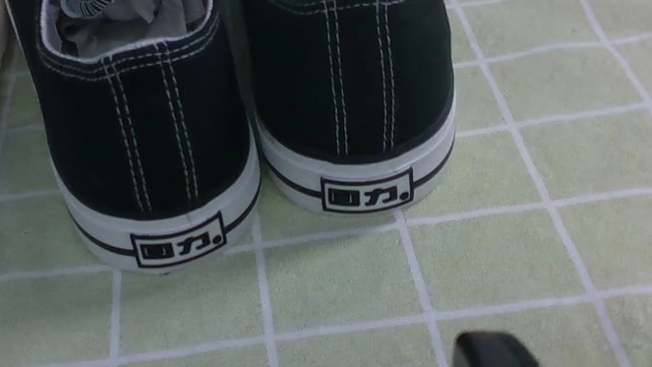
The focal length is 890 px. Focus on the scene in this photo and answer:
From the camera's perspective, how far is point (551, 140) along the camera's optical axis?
0.334m

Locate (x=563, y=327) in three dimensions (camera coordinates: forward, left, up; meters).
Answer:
(0.275, -0.070, -0.043)

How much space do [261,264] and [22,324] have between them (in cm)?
8.2

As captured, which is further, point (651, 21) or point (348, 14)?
point (651, 21)

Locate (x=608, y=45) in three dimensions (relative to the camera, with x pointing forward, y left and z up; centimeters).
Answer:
(37.2, -11.1, 5.5)

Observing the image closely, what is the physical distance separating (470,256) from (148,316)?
0.349 ft

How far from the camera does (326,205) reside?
30.3 cm

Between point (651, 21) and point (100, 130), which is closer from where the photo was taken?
point (100, 130)

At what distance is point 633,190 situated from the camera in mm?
314

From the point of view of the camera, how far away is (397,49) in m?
0.262

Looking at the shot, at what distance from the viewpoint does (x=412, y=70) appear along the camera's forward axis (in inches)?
10.62

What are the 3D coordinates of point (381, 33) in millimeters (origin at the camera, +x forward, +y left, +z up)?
(257, -15, 42)

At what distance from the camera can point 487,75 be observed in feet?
1.193

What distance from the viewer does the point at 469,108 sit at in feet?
1.151

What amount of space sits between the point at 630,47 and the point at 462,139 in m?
0.085

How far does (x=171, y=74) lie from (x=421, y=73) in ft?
0.247

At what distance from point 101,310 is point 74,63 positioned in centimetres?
8.7

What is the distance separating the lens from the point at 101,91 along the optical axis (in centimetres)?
24.7

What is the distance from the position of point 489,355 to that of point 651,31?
30.3 centimetres

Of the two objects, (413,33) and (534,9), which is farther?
(534,9)

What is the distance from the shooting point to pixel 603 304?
0.280 meters
